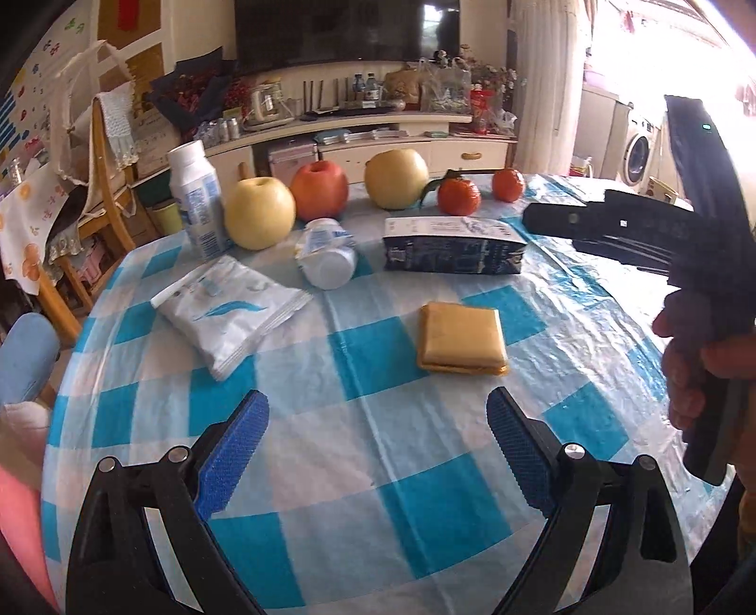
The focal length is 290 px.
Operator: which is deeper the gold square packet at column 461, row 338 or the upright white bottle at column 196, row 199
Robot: The upright white bottle is deeper.
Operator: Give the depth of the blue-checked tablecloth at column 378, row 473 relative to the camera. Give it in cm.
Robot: I'd estimate 14 centimetres.
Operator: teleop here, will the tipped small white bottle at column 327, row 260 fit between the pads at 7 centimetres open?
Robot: Yes
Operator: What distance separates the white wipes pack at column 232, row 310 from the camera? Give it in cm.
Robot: Estimated at 20 centimetres.
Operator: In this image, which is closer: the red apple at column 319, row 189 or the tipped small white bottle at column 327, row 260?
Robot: The tipped small white bottle, by the look of it.
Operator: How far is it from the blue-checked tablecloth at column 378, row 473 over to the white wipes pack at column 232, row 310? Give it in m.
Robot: About 0.15 metres apart.
